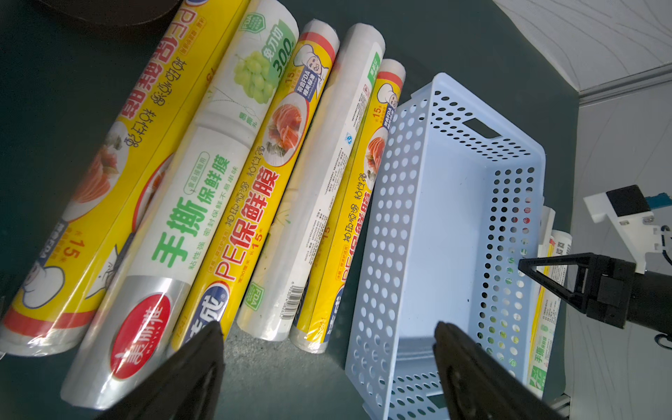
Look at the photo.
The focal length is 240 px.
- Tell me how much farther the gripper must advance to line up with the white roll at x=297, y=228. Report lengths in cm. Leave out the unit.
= 11.7
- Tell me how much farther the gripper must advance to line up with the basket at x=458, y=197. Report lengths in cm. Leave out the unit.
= 28.2
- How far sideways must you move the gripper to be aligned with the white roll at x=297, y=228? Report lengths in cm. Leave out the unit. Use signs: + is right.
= -3.1
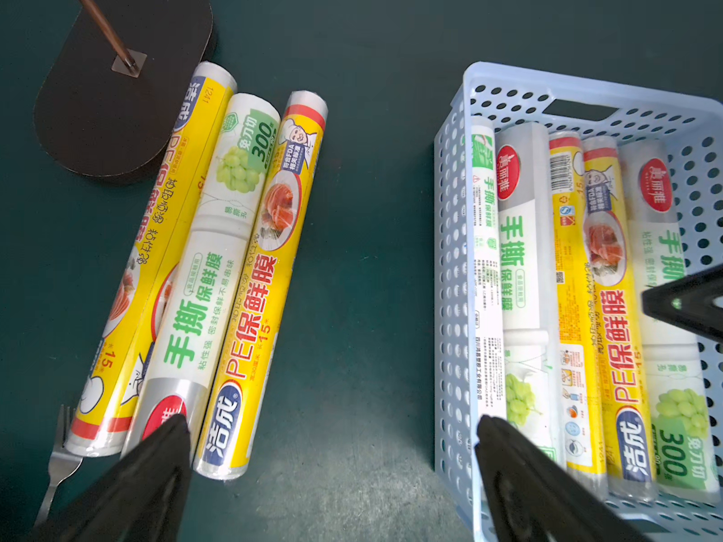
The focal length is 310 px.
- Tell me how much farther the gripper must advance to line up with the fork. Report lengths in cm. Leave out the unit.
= 8.3
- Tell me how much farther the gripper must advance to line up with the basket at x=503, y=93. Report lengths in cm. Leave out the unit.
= 24.2
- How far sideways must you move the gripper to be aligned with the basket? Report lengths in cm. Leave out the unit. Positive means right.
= 14.7
